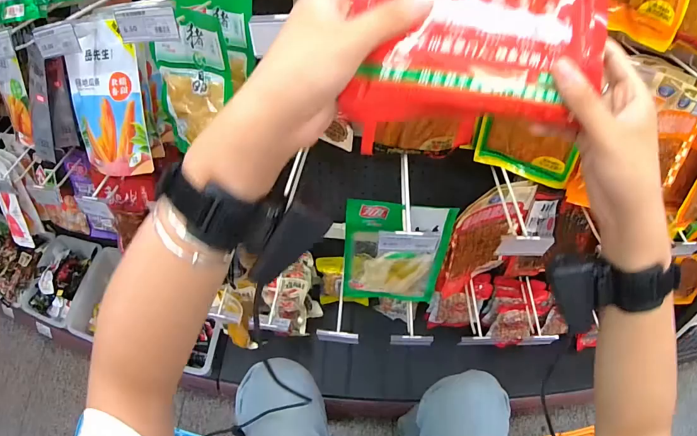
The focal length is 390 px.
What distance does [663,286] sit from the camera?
0.201m

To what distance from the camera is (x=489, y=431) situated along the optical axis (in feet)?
1.633

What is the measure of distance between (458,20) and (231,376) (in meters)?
0.988

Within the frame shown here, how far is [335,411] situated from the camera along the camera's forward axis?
99.2 centimetres

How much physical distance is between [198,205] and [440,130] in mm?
458

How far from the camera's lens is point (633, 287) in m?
0.212

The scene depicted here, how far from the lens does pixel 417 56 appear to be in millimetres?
205

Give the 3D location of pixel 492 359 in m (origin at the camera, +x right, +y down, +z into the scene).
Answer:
(0.375, 0.395, 0.961)

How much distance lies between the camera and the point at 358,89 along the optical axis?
0.222 metres

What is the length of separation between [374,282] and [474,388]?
269 mm

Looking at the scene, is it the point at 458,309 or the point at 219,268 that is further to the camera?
the point at 458,309

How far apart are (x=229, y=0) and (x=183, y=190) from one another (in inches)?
14.88

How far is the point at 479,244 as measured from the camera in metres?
0.735

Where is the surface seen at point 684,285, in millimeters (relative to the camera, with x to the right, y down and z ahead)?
(759, 186, 641)

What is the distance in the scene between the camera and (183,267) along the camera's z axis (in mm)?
226

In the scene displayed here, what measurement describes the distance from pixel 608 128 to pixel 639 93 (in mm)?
44

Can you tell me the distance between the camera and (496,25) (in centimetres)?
19.5

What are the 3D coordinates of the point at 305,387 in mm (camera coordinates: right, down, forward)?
(-84, 291, 627)

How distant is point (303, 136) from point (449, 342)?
0.905m
